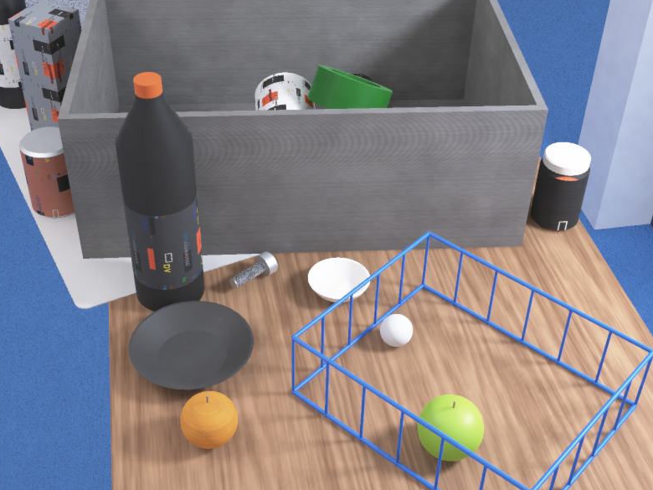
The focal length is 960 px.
Is the bottle at [160, 198] nearer the camera than the jar at [560, 186], or is it the reverse?
Answer:
Pretty sure it's the bottle.
Length of the straight line joining the jar at [560, 186] and the can at [46, 172]? In centimetres, please.
Answer:
The distance is about 70 cm.
Would the can at [46, 172] be more than 50 cm from the camera in this shot?
Answer:
yep
Camera distance of the surface at [614, 205]? In centimetres, please.
Answer:
Close to 283 cm.
closest to cam between the surface at [430, 229] and the surface at [464, 40]?
Answer:
The closer one is the surface at [430, 229].
